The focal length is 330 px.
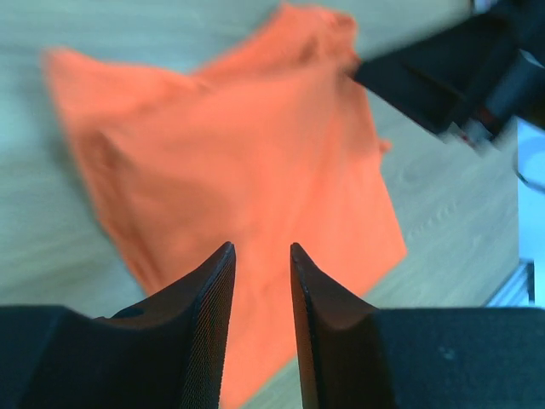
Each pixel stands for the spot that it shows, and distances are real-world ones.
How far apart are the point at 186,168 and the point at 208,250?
0.163 ft

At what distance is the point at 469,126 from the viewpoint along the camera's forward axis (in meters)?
0.185

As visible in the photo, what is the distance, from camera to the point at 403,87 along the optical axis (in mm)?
200

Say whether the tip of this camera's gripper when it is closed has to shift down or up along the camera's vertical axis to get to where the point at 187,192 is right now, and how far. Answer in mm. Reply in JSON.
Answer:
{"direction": "up", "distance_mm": 27}

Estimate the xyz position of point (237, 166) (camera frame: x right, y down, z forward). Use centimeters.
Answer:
(-2.2, -2.4, 19.4)

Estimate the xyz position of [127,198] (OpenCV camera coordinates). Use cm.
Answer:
(-7.4, -0.5, 16.6)

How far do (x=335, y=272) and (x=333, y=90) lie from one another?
138 millimetres

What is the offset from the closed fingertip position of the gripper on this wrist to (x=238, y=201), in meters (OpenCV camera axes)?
(-0.015, -0.023, 0.048)

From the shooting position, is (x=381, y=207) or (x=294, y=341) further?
(x=381, y=207)

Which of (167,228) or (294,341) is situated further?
(294,341)

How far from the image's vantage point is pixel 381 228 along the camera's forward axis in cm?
29.8

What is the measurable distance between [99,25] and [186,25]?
50mm

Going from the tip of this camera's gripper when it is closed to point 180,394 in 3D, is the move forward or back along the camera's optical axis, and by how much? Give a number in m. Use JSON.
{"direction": "back", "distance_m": 0.079}

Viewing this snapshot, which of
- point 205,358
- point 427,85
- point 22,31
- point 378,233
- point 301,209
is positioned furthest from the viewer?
point 378,233

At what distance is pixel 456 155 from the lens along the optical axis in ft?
1.425

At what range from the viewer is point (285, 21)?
0.761 feet

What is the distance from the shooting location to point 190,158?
176 millimetres

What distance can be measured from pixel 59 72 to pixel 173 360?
0.493 ft

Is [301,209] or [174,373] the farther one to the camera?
[301,209]

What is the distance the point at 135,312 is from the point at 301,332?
4.3 cm

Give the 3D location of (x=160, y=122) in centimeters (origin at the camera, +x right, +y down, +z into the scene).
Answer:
(-5.7, -4.3, 16.5)

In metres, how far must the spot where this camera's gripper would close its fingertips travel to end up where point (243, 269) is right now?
0.065

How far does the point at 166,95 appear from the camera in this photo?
6.75 inches

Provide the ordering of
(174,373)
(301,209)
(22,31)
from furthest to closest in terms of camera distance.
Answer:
(301,209) → (22,31) → (174,373)

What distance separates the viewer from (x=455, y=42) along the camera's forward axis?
178 mm

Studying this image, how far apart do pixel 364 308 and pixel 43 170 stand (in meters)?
0.163

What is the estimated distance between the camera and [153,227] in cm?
17.5
